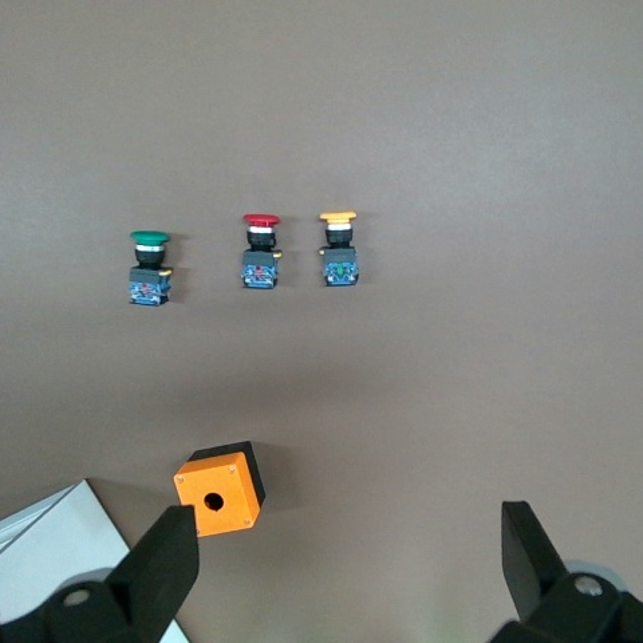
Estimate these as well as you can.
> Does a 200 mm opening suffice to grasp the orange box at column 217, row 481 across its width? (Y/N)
Y
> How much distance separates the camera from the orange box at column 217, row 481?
0.559 m
